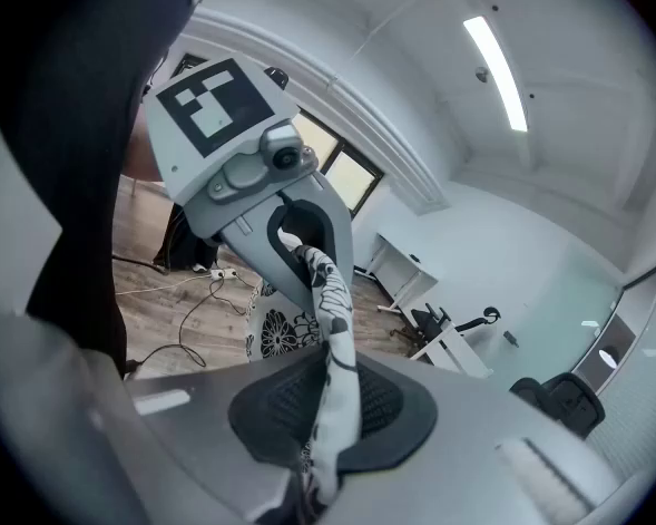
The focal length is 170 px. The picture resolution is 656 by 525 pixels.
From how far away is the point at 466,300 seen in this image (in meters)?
1.84

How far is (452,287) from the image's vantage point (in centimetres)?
206.5

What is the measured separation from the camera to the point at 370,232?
2.92 meters

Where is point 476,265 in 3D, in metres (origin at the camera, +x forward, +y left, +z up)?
(1.847, -2.067, -0.045)

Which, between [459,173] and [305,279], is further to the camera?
[459,173]

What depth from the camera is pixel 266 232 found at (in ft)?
0.40

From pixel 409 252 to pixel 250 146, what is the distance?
3248mm

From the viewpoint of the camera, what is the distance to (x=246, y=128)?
8.9 centimetres

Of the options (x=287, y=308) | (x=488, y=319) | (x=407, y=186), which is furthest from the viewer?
(x=407, y=186)

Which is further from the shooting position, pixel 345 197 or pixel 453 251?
pixel 345 197

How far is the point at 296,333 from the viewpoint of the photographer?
0.16m

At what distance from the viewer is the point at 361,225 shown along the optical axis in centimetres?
282.0

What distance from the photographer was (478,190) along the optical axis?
2043 millimetres

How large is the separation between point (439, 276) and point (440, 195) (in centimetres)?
139.2

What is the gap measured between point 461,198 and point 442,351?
2.75m

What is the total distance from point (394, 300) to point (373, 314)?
2.194 ft

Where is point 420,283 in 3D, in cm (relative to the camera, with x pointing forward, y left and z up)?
(254.2, -153.9, -35.6)

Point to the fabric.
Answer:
(332,361)
